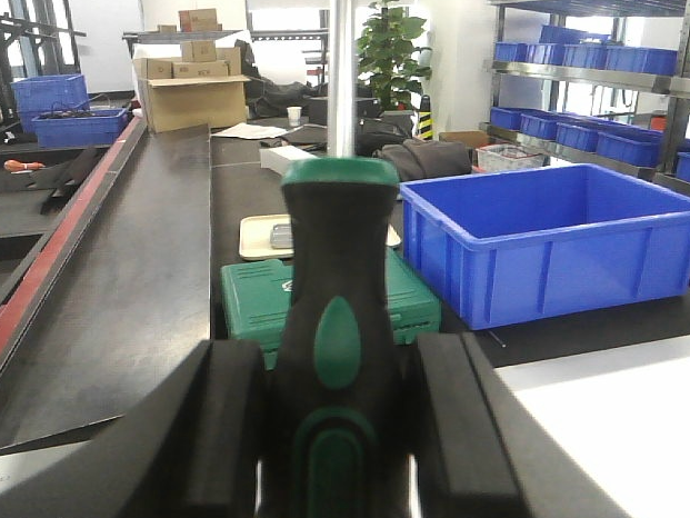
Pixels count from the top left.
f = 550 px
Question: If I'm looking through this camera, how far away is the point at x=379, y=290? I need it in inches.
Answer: 4.4 in

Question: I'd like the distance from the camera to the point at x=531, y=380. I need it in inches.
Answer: 34.6 in

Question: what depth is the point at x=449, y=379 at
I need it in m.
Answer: 0.095 m

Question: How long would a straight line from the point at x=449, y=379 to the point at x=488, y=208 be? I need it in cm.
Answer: 116.4 cm

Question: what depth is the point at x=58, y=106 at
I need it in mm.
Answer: 3014 mm

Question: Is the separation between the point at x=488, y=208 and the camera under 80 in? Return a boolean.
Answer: True

